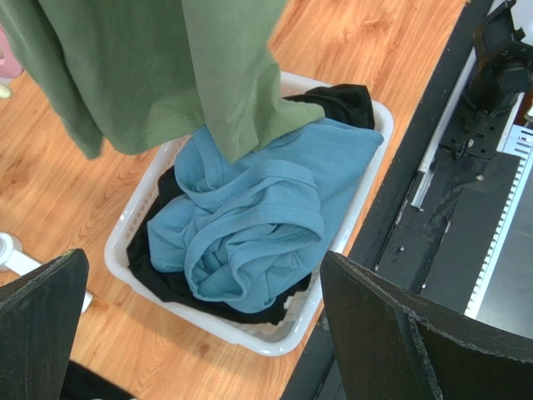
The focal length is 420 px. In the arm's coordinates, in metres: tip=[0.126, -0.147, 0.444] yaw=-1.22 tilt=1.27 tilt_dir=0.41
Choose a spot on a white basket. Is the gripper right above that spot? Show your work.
White basket: at (269, 339)
Where the gripper would land: (266, 343)
Error right in the picture ≈ 0.003 m
Error up in the picture ≈ 0.005 m
Picture right, in the arm's axes = (cos(yaw), sin(yaw)) = (cos(-1.22), sin(-1.22)) = (0.344, -0.939)
Picture up, in the arm's axes = (-sin(yaw), cos(yaw)) = (0.939, 0.344)
Move = error right * picture right + error up * picture up = 0.003 * (0.344, -0.939) + 0.005 * (0.939, 0.344) = (0.006, -0.001) m
Target = tip + move = (0.126, -0.147) + (0.006, -0.001) = (0.132, -0.148) m
Distance to move = sqrt(0.006^2 + (-0.001)^2) = 0.006 m
Lined up (within 0.02 m)? 0.006 < 0.02, so yes
